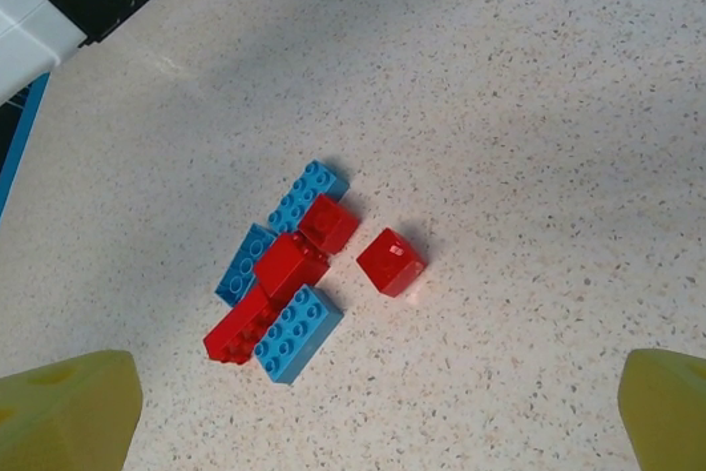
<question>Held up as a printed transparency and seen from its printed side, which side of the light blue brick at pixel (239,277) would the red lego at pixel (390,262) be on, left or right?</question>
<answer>right</answer>
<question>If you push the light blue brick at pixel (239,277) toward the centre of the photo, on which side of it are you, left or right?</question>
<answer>left</answer>
